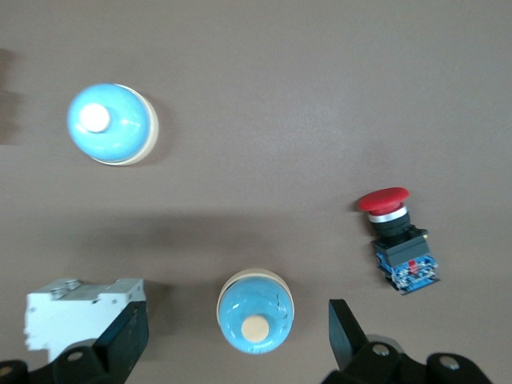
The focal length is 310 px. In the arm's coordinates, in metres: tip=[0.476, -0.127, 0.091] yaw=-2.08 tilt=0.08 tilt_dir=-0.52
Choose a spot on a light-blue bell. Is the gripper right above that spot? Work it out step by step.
Light-blue bell: at (113, 123)
Where the gripper would land: (243, 259)
Gap right in the image ≈ -0.090 m
Gap up in the image ≈ 0.109 m
Image right, in the arm's axes = (cos(yaw), sin(yaw)) = (cos(-2.08), sin(-2.08)) = (-0.487, -0.873)
Image up, in the arm's axes = (-sin(yaw), cos(yaw)) = (0.873, -0.487)
Move = gap right × image right + gap up × image up = -0.090 × (-0.487, -0.873) + 0.109 × (0.873, -0.487) = (0.139, 0.025) m
Goal = tip + move = (0.476, -0.127) + (0.139, 0.025) = (0.615, -0.102) m
Distance to move = √(0.139² + 0.025²) = 0.141 m
Lined up (within 0.02 m)? 0.141 ≥ 0.02, so no
